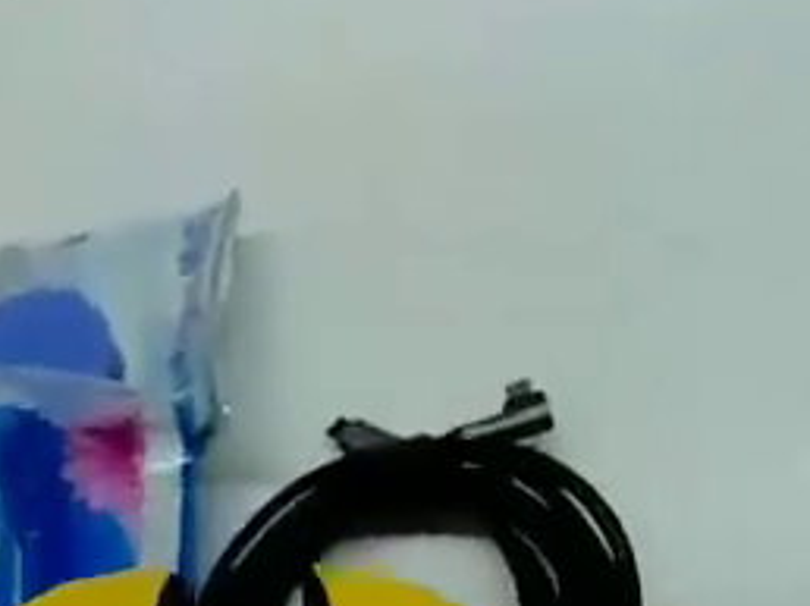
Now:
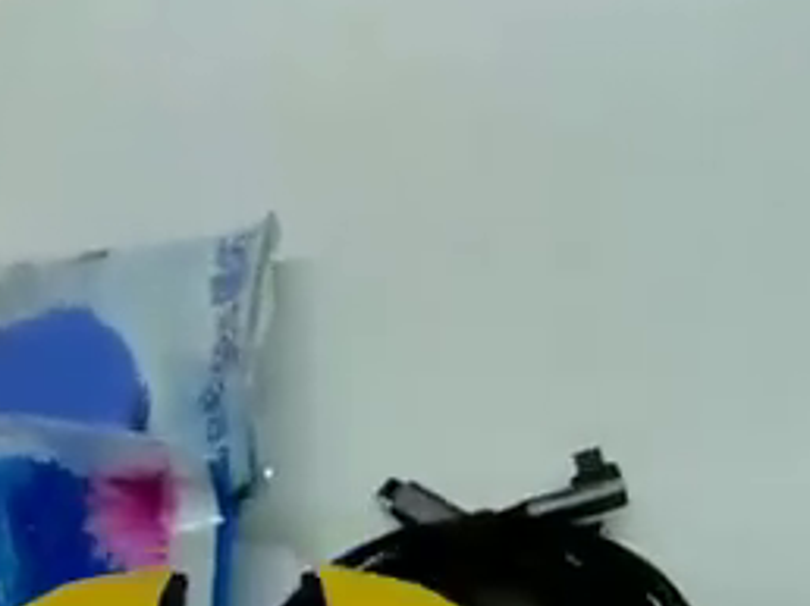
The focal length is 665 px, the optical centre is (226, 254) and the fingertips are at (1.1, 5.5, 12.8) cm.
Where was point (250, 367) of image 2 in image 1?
[212, 325]
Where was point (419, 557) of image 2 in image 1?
[364, 483]
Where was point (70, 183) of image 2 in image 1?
[53, 178]
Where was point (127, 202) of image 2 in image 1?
[106, 192]
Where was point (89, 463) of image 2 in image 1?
[67, 413]
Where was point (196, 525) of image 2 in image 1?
[164, 465]
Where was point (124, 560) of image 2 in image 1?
[101, 503]
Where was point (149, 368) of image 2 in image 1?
[124, 335]
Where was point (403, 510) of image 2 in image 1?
[348, 442]
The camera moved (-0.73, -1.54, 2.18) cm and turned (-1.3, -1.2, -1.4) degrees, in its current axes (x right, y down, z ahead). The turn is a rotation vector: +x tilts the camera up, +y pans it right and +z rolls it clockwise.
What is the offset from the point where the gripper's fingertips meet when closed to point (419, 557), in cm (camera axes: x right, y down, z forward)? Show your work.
Match in image 1: (364, 483)
Lens distortion: too large to triangulate
Depth ≈ 13.5 cm
Right of the camera ≈ 4.4 cm
Down from the camera ≈ 6.9 cm
Offset = (right, down, depth) - fingertips = (4.4, 6.9, 13.5) - (1.1, 5.5, 12.8) = (3.3, 1.4, 0.7) cm
Between the fingers? maybe
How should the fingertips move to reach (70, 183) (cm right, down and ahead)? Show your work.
Match in image 1: (53, 178)
Lens distortion: small
With the camera's turn undone = (53, 178) rotated by (1.3, 1.2, 1.4) degrees = (69, 159)
Disparity in y = 159 - 183 = -24 px
Pixels from centre = 159 - 254 = -95 px
Depth = (focal length × move down - pixels from centre × move ahead) / disparity = (665 × (-1.54) - (-95) × 2.18) / (-24) = (-1024.1 - (-207.1)) / (-24) = -817 / (-24) = 34.0 cm
Right of the camera ≈ -8.1 cm
Down from the camera ≈ -3.7 cm
Offset = (right, down, depth) - fingertips = (-8.1, -3.7, 34.0) - (1.1, 5.5, 12.8) = (-9.2, -9.2, 21.2) cm
Between the fingers? no
